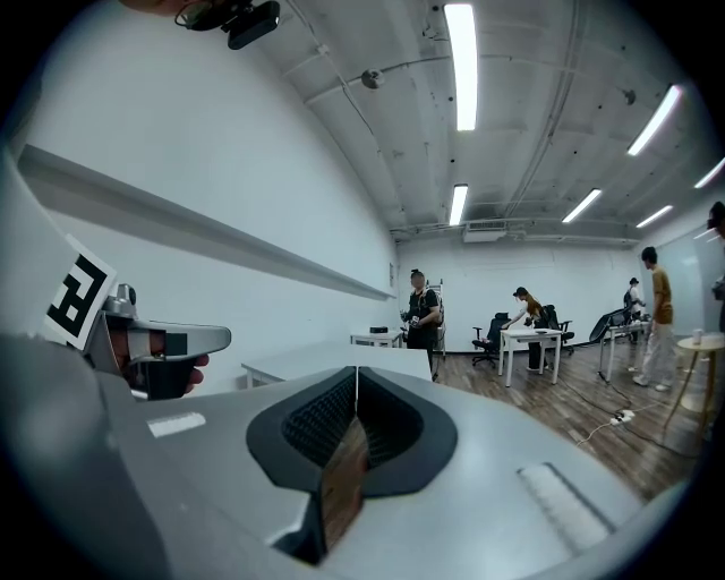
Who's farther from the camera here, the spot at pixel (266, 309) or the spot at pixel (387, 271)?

the spot at pixel (387, 271)

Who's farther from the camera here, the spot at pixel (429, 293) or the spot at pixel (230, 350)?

the spot at pixel (429, 293)

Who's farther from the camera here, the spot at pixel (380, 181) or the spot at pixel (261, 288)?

the spot at pixel (380, 181)

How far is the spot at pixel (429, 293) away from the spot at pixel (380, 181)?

6.4 ft

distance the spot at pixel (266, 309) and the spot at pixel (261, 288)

0.5 ft

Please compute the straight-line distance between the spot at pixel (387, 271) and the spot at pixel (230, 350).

10.2 ft

